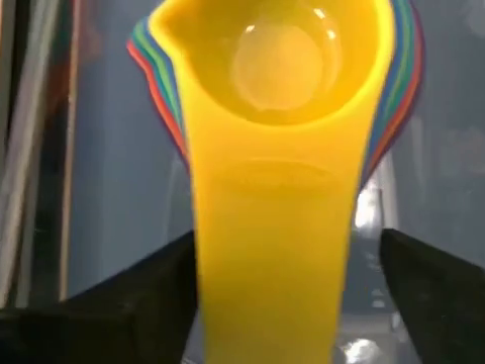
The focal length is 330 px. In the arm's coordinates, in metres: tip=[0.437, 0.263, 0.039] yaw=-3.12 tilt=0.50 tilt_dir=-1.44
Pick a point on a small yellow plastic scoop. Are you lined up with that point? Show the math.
Small yellow plastic scoop: at (281, 61)
Where the gripper would land: (295, 242)
Gap right in the image: about -0.004 m
Gap up in the image: about 0.051 m
Image right, in the arm's axes = (cos(yaw), sin(yaw)) = (cos(-3.12), sin(-3.12)) = (-1.000, -0.022)
Image up, in the arm's axes = (-sin(yaw), cos(yaw)) = (0.022, -1.000)
Move = gap right * image right + gap up * image up = -0.004 * (-1.000, -0.022) + 0.051 * (0.022, -1.000) = (0.005, -0.051) m
Goal = tip + move = (0.437, 0.263) + (0.005, -0.051) = (0.442, 0.212) m
Distance to move = sqrt(0.005^2 + (-0.051)^2) = 0.051 m
Lined up (within 0.02 m)? 0.051 >= 0.02, so no
